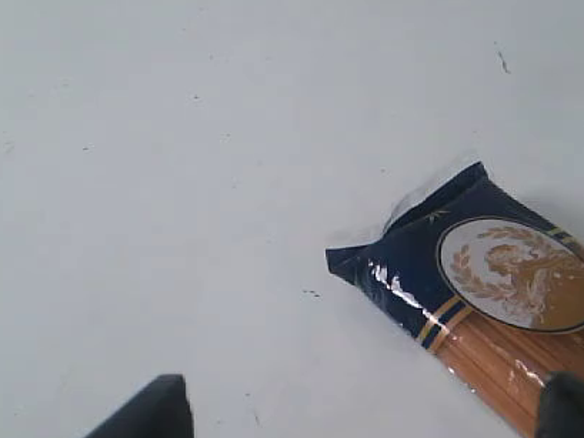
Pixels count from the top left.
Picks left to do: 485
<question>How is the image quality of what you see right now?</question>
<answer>The scene is evenly lit and fairly clear but a little soft, with the dark shapes at the bottom edge blurred.</answer>
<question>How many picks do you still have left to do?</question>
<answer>485 picks</answer>
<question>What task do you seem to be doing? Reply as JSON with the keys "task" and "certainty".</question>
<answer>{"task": "reaching for or moving a packaged item on a white surface", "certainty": "low"}</answer>
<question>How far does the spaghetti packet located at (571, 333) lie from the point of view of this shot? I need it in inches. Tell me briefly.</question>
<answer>It's 10 inches away.</answer>
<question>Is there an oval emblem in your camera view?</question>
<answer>Yes, there is.</answer>
